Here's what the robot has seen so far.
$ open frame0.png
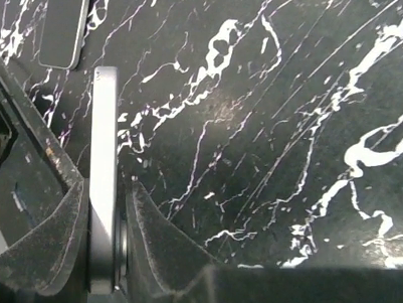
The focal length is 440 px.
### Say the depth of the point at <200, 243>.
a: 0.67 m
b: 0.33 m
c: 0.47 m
b

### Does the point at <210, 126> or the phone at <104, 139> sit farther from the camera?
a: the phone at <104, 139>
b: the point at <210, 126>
b

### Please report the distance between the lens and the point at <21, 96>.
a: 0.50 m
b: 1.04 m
a

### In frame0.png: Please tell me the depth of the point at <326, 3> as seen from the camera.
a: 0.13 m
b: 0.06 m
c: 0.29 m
c

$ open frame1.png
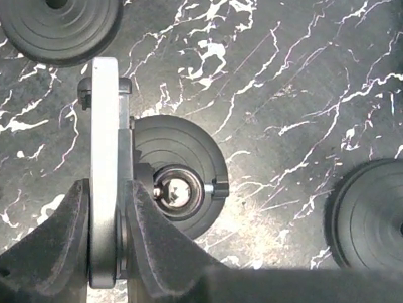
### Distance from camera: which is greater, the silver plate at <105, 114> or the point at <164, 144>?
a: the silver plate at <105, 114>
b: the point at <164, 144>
b

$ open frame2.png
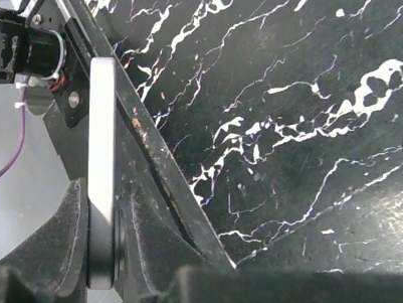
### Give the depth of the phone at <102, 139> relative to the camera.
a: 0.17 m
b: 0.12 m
b

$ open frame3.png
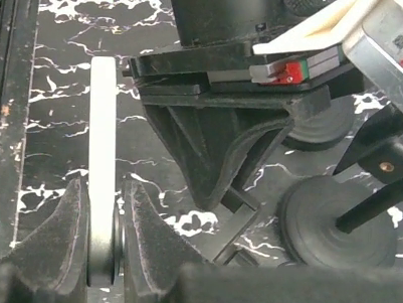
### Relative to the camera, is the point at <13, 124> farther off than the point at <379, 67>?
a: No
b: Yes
b

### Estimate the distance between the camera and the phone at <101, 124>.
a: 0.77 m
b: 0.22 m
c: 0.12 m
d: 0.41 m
c

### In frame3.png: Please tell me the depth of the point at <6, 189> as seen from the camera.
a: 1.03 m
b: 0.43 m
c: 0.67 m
b

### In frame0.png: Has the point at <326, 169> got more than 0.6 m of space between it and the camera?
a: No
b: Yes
a

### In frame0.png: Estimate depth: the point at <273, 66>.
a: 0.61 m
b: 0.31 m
b

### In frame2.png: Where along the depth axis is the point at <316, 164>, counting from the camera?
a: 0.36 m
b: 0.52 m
a

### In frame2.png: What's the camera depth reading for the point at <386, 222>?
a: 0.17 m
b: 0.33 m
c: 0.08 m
b

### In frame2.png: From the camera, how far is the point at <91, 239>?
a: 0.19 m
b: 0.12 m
b

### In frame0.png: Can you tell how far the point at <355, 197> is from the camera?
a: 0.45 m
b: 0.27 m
b

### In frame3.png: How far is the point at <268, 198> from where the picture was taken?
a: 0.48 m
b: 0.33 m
a

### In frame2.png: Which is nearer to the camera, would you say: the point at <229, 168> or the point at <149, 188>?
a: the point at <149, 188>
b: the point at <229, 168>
b

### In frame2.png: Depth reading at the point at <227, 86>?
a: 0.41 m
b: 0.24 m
a

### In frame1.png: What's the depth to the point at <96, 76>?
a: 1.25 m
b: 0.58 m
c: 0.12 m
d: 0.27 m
c

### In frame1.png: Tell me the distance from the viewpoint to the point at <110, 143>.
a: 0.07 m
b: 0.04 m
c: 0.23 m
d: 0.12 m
d

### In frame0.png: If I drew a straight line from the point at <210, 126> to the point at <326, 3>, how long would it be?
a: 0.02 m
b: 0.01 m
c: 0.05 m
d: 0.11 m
d

